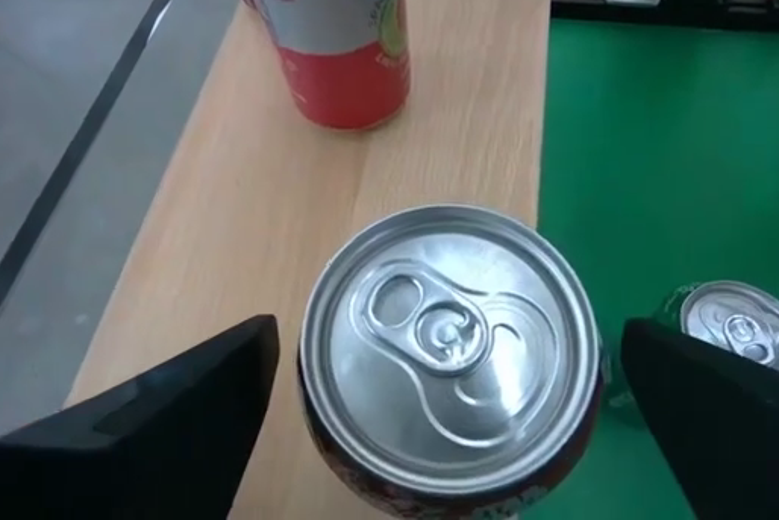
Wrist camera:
**Question:** If you nudge a selection box from the red can at [334, 14] to the green sprite can at [725, 313] on this image using arrow keys, do you press left or right?
**Answer:** right

**Question:** To set a sponge in the same half of the image as the green sprite can at [725, 313], should the robot put it in the right or left half?
**Answer:** right

